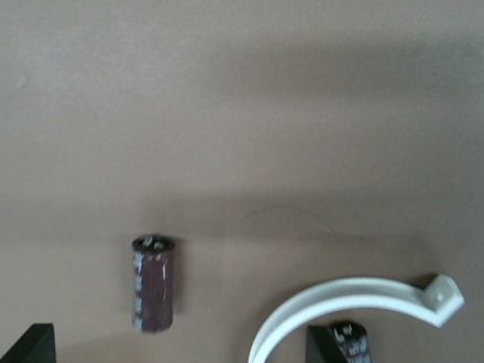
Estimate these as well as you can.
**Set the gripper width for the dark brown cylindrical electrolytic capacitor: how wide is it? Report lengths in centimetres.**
2.6 cm.

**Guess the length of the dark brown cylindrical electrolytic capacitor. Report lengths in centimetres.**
6.7 cm.

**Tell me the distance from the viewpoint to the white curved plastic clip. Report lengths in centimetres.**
27.7 cm.

